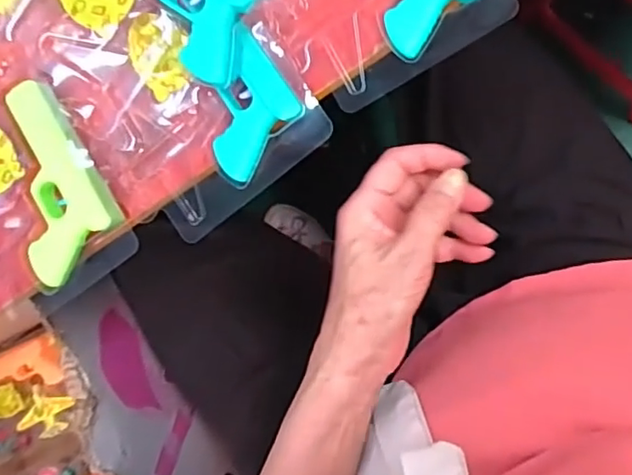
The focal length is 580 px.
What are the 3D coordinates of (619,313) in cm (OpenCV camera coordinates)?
(18.4, 4.6, 34.0)

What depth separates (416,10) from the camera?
12.33 inches

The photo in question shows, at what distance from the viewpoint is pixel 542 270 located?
1.324ft

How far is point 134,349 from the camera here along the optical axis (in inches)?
25.34

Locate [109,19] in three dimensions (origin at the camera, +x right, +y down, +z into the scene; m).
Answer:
(-0.116, -0.125, 0.337)

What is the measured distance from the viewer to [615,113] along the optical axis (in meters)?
0.883

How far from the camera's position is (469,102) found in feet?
1.486

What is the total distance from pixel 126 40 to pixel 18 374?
0.632 meters

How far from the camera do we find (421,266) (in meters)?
0.321

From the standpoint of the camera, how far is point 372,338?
1.046 ft

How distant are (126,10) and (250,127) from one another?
0.310ft

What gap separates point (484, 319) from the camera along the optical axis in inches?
15.20

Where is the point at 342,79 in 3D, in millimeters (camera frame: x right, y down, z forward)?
(16, -93, 333)

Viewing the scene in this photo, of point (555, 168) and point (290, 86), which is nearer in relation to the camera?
point (290, 86)

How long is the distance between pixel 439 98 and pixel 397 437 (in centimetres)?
26.6

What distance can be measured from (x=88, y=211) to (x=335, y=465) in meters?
0.213

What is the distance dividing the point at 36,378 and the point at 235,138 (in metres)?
0.631

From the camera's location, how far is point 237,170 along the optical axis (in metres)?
0.355

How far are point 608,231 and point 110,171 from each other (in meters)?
0.328
